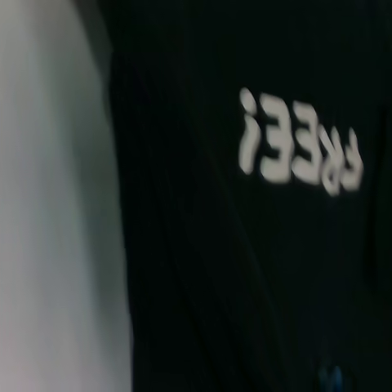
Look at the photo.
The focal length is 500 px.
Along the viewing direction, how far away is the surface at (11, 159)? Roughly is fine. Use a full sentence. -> The surface at (11, 159) is at a depth of 181 mm.
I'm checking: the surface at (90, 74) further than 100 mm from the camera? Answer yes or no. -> Yes
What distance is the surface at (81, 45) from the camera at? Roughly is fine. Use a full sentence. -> In camera coordinates, the surface at (81, 45) has a depth of 210 mm.
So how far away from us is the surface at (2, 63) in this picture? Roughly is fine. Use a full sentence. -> Seen from the camera, the surface at (2, 63) lies at a depth of 181 mm.
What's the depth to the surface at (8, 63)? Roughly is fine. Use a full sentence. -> Along the camera's viewing axis, the surface at (8, 63) is 183 mm out.
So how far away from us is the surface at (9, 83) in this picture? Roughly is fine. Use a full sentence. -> The surface at (9, 83) has a depth from the camera of 183 mm.
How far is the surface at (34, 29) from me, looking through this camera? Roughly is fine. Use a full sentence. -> Seen from the camera, the surface at (34, 29) lies at a depth of 193 mm.
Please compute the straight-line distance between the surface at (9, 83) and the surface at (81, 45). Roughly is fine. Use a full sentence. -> The distance from the surface at (9, 83) to the surface at (81, 45) is 41 mm.
